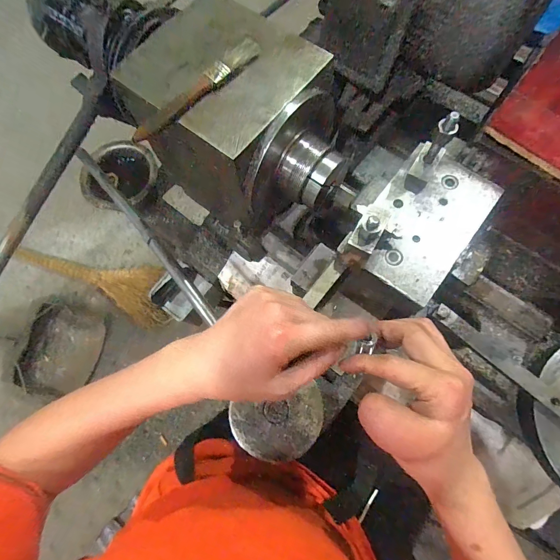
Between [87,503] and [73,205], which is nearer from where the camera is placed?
[87,503]

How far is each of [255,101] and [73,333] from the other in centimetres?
134.4

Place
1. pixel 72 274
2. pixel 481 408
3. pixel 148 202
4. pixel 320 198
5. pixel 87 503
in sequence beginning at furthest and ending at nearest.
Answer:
1. pixel 72 274
2. pixel 87 503
3. pixel 148 202
4. pixel 320 198
5. pixel 481 408

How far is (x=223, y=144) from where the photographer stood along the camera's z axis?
321 mm

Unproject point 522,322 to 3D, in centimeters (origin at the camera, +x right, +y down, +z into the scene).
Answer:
(30.4, 5.3, 42.8)

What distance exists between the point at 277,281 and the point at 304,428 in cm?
26.1

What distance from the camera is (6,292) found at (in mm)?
1392

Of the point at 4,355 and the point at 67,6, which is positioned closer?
the point at 67,6

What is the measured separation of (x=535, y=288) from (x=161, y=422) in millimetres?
1197

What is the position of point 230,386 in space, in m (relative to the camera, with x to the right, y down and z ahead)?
(-0.034, 0.074, 0.236)

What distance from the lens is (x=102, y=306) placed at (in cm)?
133.7

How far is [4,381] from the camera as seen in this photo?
131.3cm

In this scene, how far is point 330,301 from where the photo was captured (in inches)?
16.06

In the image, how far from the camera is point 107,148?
2.097 feet

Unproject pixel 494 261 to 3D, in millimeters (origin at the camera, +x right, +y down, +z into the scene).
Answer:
(366, -32, 582)

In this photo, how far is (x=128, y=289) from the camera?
1.361m

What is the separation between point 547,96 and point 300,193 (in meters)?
0.287

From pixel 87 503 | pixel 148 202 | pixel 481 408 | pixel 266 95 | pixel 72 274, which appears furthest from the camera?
pixel 72 274

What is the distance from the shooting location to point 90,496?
1140 millimetres

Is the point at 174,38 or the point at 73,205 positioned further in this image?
the point at 73,205

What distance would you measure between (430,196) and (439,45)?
0.748 feet

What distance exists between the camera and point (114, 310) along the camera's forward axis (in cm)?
132.8

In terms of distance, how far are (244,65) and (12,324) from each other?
1586 millimetres
